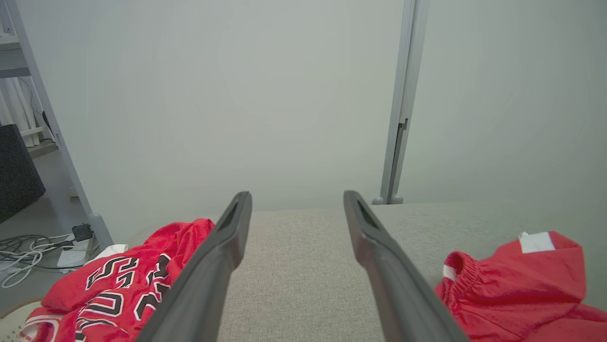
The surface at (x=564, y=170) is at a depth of 31.5 in.
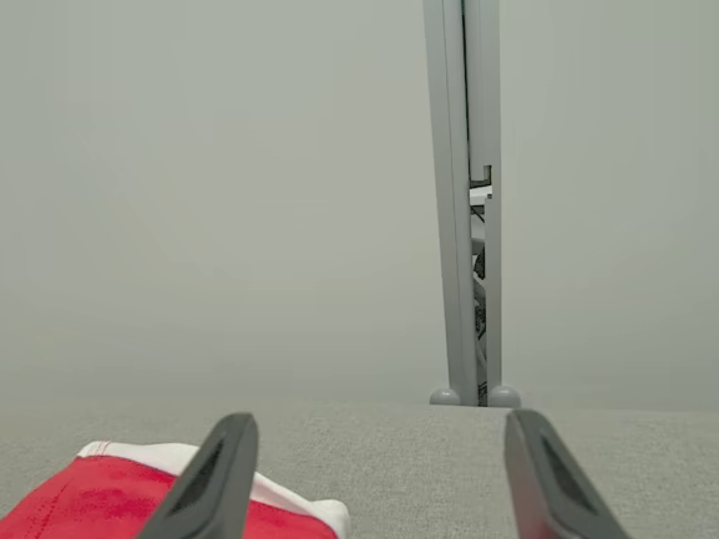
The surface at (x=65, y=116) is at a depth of 29.9 in.
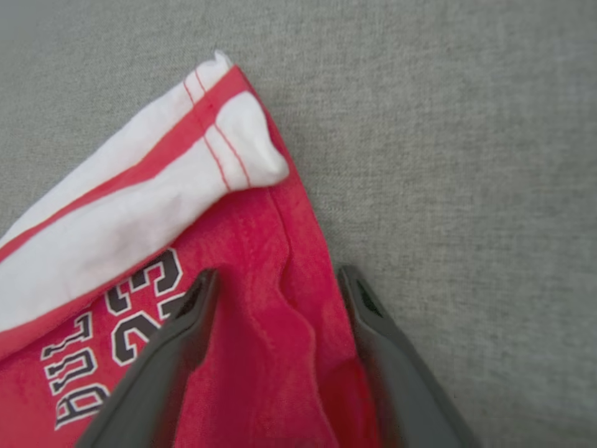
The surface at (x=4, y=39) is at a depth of 6.0 in.
